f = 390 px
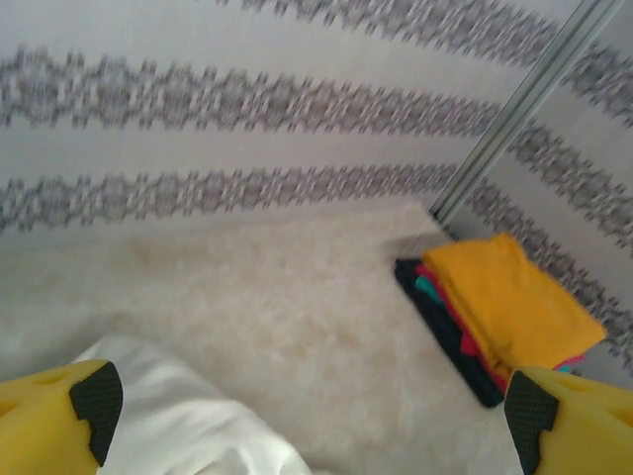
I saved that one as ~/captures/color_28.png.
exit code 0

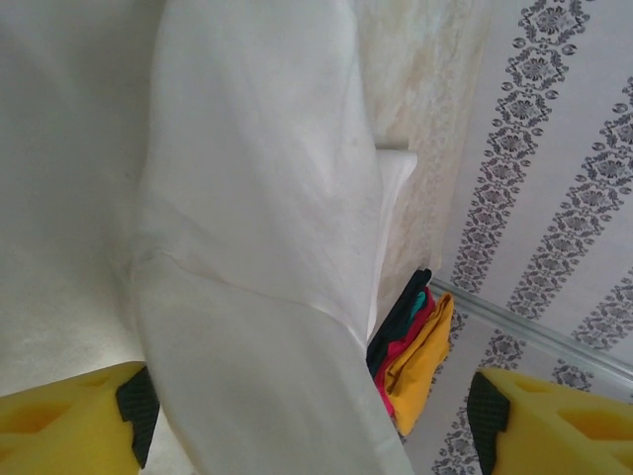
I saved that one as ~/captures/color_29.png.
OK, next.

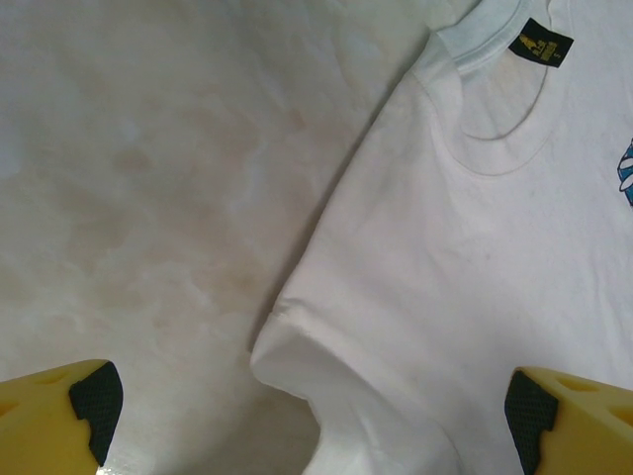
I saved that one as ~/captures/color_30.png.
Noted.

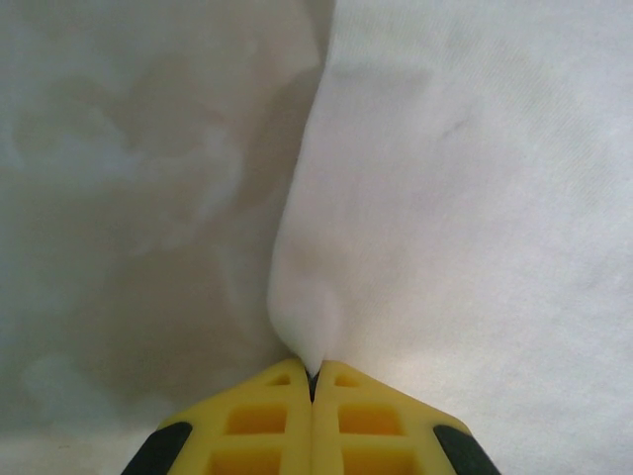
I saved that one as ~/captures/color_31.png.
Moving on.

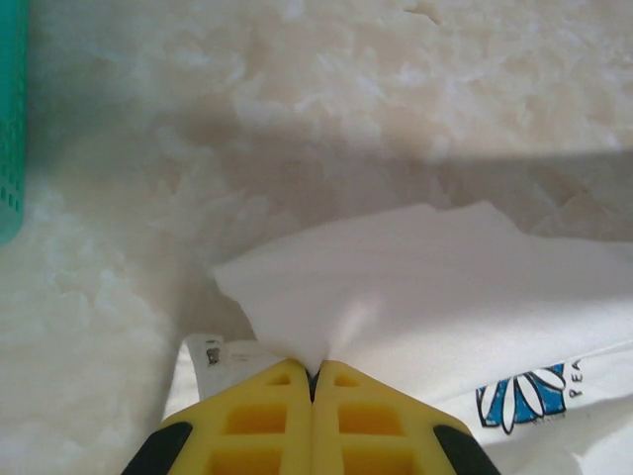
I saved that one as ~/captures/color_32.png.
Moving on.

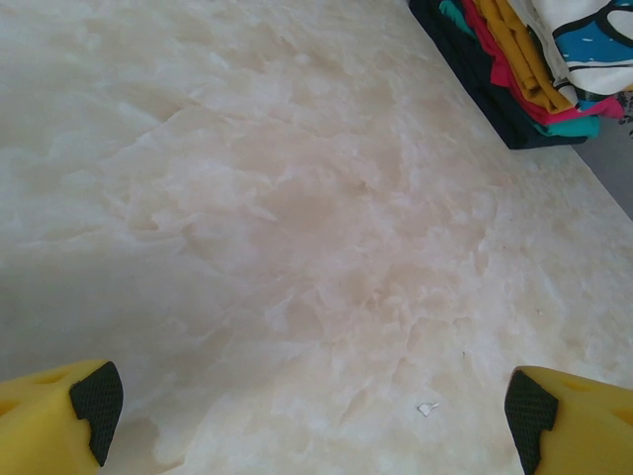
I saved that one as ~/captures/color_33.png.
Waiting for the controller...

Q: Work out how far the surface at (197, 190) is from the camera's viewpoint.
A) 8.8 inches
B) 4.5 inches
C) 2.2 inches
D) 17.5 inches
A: A)
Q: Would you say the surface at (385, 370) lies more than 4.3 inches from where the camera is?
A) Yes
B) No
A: A)
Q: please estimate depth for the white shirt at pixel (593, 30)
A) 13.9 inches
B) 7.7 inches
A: A)
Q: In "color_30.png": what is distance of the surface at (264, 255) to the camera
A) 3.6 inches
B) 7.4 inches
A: B)
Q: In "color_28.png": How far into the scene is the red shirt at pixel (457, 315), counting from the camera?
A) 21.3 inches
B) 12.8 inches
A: A)
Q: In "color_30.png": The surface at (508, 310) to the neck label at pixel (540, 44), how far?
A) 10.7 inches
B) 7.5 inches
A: B)
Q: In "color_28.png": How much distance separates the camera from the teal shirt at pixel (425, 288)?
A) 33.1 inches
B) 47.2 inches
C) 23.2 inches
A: C)
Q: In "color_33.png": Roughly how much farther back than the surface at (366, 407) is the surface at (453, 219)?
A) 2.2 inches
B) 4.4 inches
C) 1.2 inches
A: B)
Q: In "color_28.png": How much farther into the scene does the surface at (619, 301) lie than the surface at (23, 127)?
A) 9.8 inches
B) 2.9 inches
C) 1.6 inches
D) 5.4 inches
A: A)
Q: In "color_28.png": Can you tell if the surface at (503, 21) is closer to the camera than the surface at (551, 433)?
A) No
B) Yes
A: A)
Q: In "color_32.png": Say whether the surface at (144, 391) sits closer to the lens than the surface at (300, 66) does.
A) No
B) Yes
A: B)
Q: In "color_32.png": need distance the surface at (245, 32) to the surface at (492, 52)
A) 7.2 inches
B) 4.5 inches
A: A)
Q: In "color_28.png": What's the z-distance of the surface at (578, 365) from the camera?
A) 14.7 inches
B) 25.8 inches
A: B)
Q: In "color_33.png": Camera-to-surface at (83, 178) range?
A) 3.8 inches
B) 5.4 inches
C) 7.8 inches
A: C)
